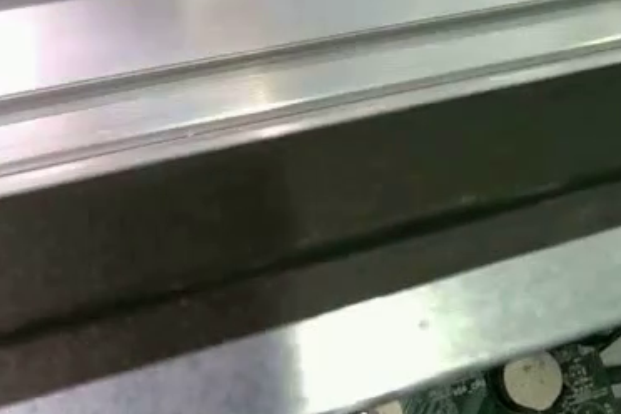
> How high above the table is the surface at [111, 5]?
Its height is 0.0 cm.
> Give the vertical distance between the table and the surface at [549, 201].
Its height is 16.4 cm.
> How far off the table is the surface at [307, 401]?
It's 16.4 cm up.
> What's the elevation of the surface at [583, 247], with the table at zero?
Its height is 16.4 cm.
